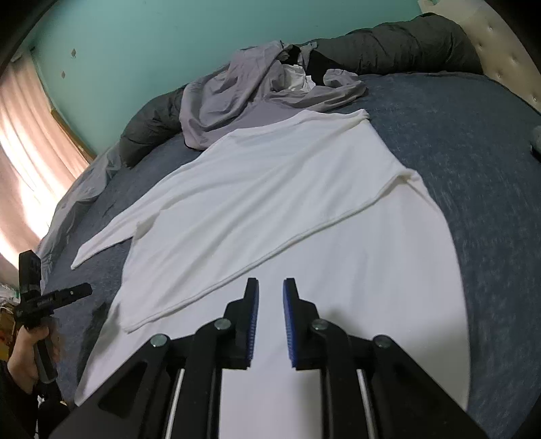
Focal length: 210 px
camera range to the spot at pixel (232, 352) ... 6.7 centimetres
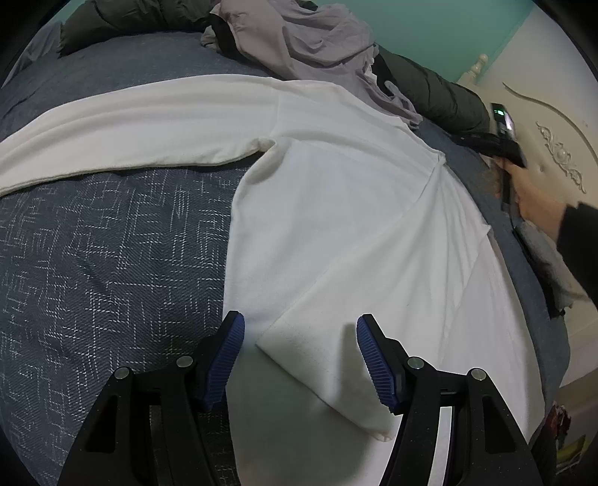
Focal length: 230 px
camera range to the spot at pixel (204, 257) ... 10.7 centimetres
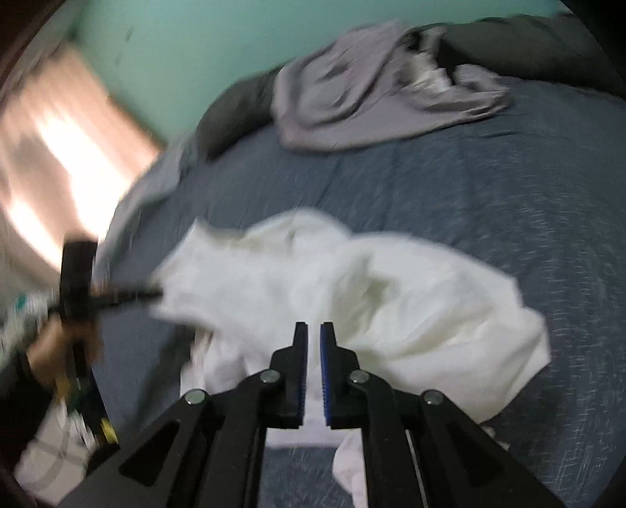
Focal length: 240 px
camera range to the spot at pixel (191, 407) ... 6.0 centimetres
